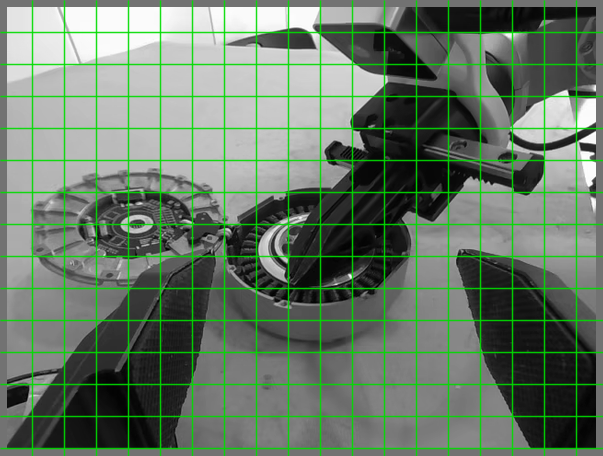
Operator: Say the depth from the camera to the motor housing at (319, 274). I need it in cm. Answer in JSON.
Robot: {"value_cm": 16.3}
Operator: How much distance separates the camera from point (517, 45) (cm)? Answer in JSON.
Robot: {"value_cm": 16.3}
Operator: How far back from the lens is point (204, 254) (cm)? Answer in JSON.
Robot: {"value_cm": 9.5}
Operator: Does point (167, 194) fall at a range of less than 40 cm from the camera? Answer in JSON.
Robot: {"value": true}
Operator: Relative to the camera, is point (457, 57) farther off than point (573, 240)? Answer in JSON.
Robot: {"value": false}
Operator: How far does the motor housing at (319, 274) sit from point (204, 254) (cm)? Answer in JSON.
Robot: {"value_cm": 7.7}
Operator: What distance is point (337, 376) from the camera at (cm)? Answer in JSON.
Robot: {"value_cm": 15.1}
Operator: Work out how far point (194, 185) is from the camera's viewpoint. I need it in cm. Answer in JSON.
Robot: {"value_cm": 20.1}
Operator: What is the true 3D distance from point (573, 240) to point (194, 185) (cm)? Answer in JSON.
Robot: {"value_cm": 23.5}
